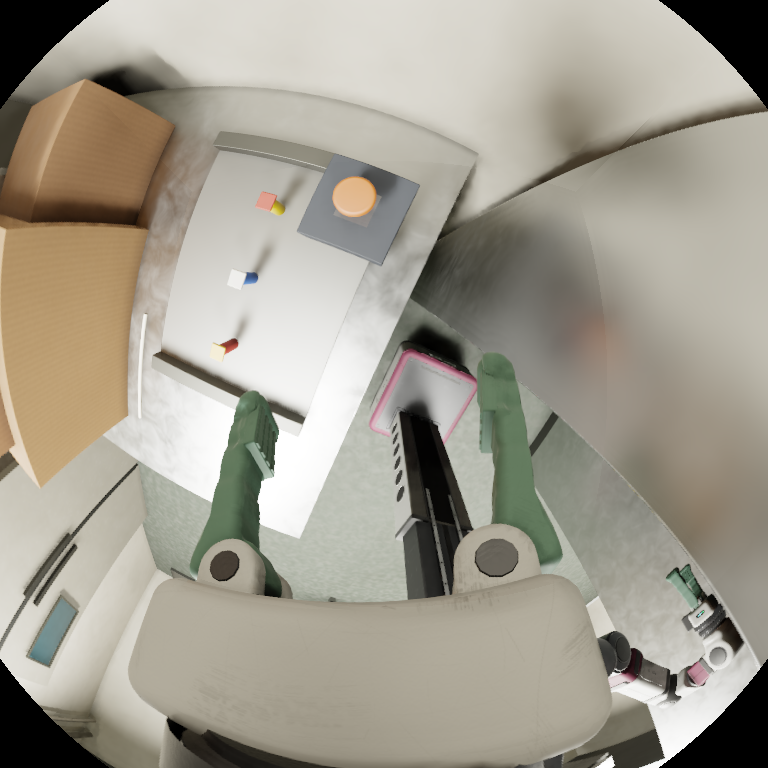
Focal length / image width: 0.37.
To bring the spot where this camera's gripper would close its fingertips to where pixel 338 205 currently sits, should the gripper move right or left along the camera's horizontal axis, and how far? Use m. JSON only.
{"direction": "left", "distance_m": 0.043}

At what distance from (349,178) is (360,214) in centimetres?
4.5

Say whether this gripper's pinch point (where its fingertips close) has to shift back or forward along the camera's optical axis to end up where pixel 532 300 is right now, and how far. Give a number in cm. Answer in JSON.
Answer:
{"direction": "forward", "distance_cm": 9.8}

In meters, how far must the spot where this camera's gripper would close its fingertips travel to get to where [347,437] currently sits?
1.501

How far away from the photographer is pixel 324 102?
30.3 centimetres

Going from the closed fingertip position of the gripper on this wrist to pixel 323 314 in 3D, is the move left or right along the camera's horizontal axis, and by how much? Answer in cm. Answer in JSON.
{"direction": "left", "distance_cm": 9.0}

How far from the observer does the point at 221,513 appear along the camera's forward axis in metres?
0.072

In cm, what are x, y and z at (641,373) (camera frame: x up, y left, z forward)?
(0.5, -13.2, 10.4)

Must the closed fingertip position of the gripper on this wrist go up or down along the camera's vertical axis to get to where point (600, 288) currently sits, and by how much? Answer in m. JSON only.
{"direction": "up", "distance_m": 0.072}

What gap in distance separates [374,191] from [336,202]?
0.043 meters

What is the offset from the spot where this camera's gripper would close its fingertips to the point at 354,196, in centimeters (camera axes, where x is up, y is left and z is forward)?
(20.8, 2.5, 12.5)

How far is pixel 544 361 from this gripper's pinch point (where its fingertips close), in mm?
141

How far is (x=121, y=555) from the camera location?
1.591 m

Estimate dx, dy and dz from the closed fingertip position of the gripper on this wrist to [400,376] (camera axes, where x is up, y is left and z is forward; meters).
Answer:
(0.038, -0.076, 1.070)

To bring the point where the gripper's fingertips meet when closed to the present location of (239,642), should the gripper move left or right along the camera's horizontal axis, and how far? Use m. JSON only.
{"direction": "left", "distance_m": 0.017}

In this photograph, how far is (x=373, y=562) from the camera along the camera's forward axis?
2.058 meters

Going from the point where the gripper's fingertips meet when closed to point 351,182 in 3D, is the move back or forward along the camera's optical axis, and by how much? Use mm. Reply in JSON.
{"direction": "forward", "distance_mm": 118}

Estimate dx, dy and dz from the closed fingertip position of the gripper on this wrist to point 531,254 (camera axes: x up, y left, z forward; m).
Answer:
(0.147, -0.167, 0.124)

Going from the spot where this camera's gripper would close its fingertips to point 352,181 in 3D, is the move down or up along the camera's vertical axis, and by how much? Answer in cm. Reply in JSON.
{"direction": "up", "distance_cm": 22.6}
